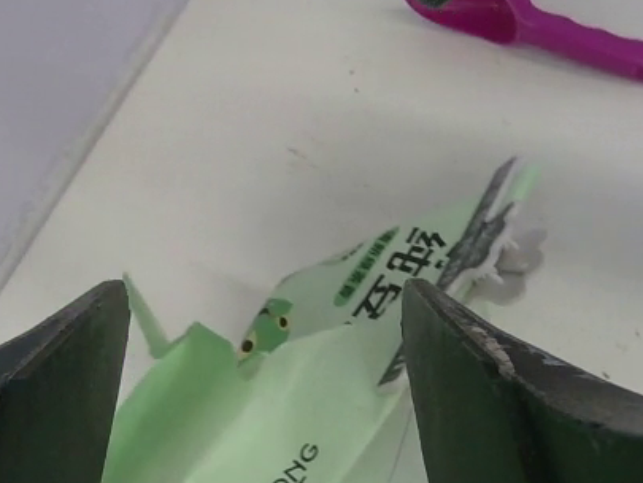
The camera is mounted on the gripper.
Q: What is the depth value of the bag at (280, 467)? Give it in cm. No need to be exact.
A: It's 24cm away.
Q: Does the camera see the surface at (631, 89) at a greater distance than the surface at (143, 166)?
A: No
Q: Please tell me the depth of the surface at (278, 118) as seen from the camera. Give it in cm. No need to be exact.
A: I'd say 58cm.
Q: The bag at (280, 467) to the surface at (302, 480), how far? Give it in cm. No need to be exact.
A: Somewhere around 1cm.
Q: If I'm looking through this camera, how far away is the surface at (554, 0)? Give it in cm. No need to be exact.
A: It's 53cm away.
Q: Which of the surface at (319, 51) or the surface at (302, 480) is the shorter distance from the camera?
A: The surface at (302, 480) is the nearer one.
